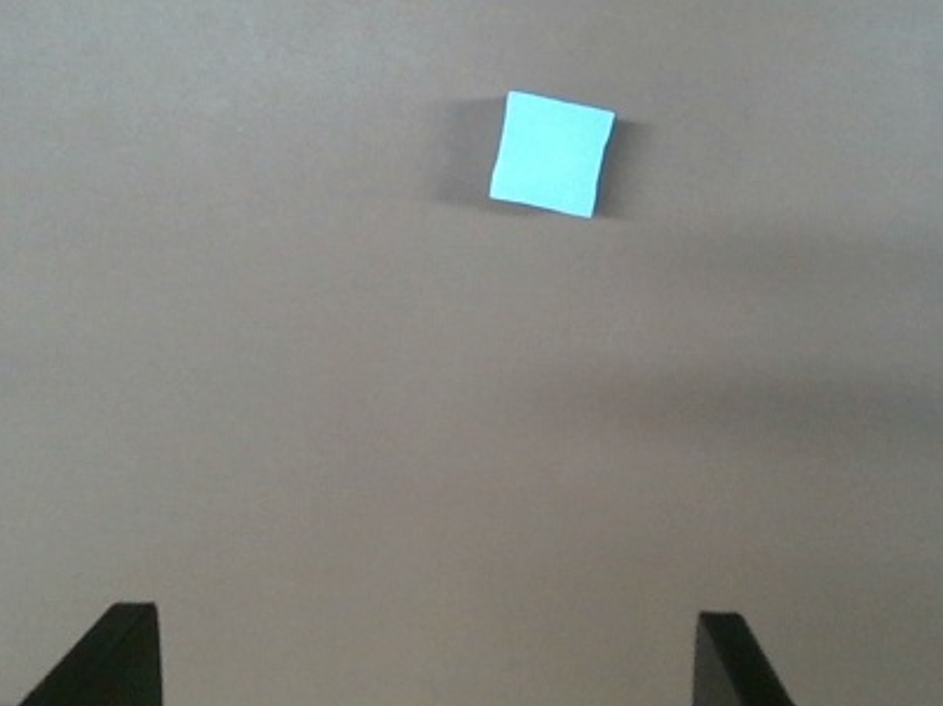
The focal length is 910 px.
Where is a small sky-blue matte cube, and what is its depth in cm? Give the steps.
Location: (550, 163)
Endpoints: (540, 208), (561, 102)
Size in pixels = √((561 - 540)² + (208 - 102)²) = 108 px
Actual size ≈ 5.9 cm
Distance from the camera = focal length × actual size / size in pixels = 910 × 5.9 / 108 = 49.7 cm
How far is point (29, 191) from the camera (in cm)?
58.5
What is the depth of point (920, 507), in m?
0.602
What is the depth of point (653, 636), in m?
0.629
